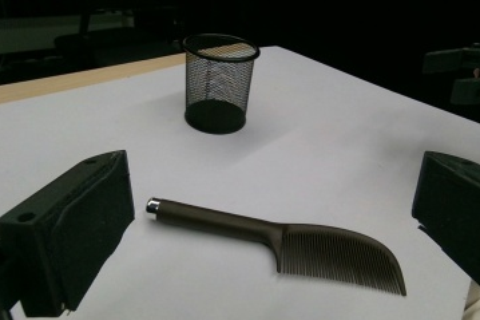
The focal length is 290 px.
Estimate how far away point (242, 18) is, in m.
1.154
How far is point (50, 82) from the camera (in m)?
0.445
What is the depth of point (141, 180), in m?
0.286
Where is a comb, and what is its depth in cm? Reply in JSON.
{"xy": [320, 251], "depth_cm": 24.3}
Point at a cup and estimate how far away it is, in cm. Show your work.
Pixel: (219, 98)
Edge pixels: (220, 34), (220, 133)
Size in pixels = 133 - 34 = 99 px
Actual size ~ 12.6 cm
Depth = focal length * actual size / size in pixels = 290 * 12.6 / 99 = 36.9 cm
